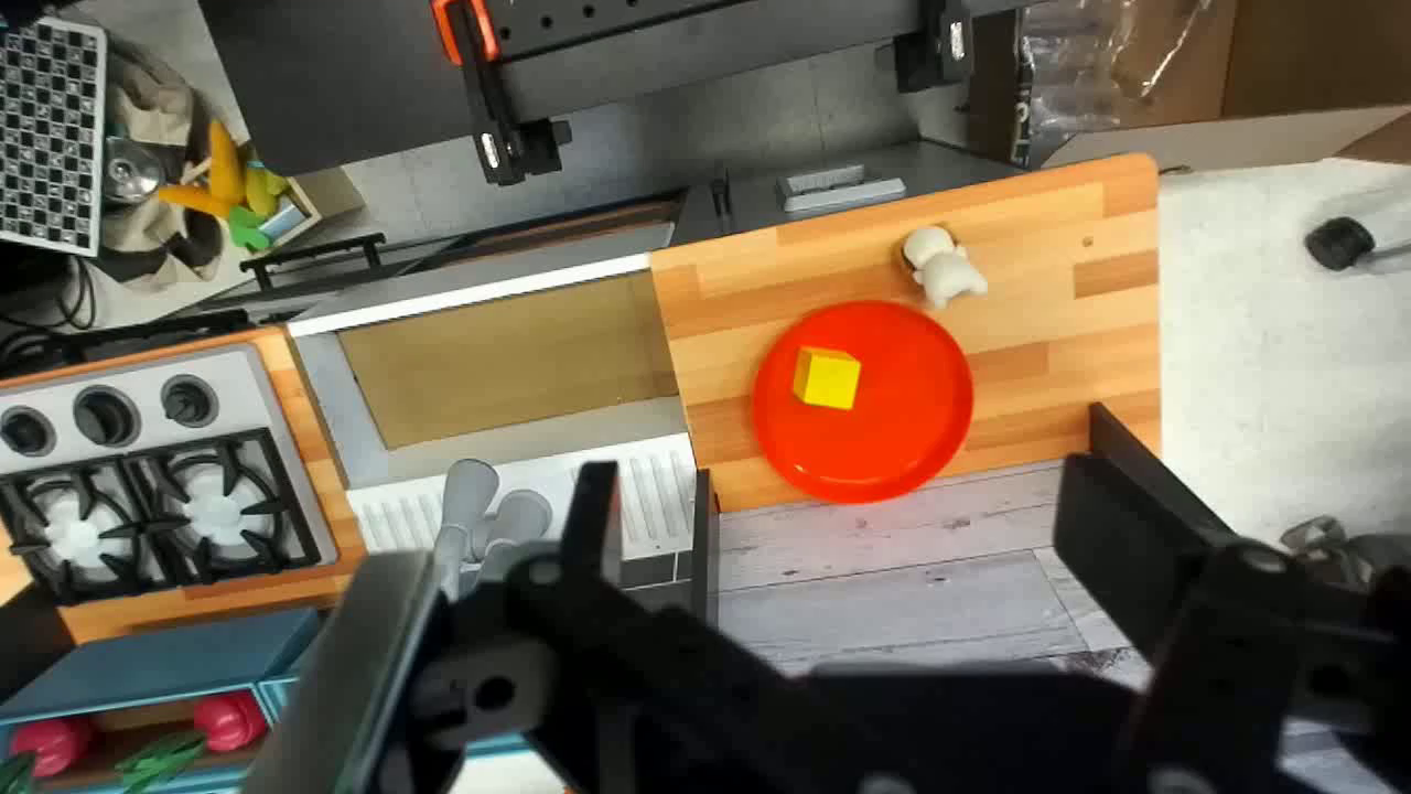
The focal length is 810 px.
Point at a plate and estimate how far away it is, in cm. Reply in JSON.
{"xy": [903, 396], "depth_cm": 69.7}
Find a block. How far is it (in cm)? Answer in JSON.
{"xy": [828, 377], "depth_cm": 67.0}
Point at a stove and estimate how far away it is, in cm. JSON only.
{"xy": [154, 486], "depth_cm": 75.4}
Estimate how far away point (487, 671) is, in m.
0.110
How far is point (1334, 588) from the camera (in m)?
0.119
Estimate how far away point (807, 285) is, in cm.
67.0
